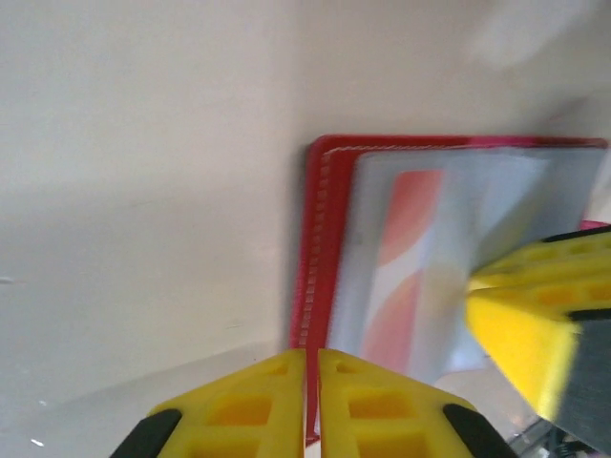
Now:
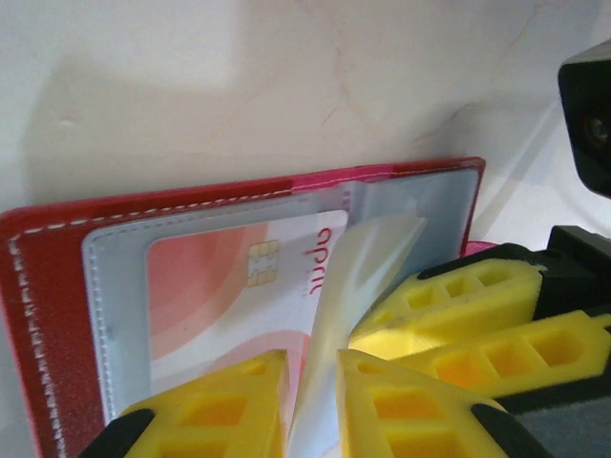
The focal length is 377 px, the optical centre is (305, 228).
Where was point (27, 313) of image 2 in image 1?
[317, 209]
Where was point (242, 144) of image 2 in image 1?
[438, 109]
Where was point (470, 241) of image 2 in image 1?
[585, 220]
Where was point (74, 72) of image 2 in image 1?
[362, 51]
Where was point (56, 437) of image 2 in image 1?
[307, 309]
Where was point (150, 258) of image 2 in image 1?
[386, 182]
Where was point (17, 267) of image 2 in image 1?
[323, 175]
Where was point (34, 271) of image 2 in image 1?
[330, 179]
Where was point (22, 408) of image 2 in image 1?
[290, 287]
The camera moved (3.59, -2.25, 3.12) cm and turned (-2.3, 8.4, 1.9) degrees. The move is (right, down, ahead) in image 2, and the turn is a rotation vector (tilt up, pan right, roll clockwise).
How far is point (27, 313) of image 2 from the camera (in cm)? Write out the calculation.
Same point in image 1: (317, 209)
Lens distortion: small
With the camera's turn undone = (317, 209) rotated by (2.3, -8.4, -1.9) degrees = (261, 194)
Shift in x = 261 - 27 = 234 px
Pixels from centre = 261 - 305 = -44 px
Depth = (focal length * move right - pixels from centre * move ahead) / shift = (377 * 3.59 - (-44) * 3.12) / 234 = (1353.43 - (-137.28)) / 234 = 1490.71 / 234 = 6.4 cm
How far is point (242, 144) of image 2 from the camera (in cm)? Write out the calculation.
Same point in image 1: (438, 109)
Lens distortion: small
With the camera's turn undone = (438, 109) rotated by (2.3, -8.4, -1.9) degrees = (376, 94)
Shift in x = 376 - 242 = 134 px
Pixels from centre = 376 - 305 = 71 px
Depth = (focal length * move right - pixels from centre * move ahead) / shift = (377 * 3.59 - 71 * 3.12) / 134 = (1353.43 - 221.52) / 134 = 1131.91 / 134 = 8.4 cm
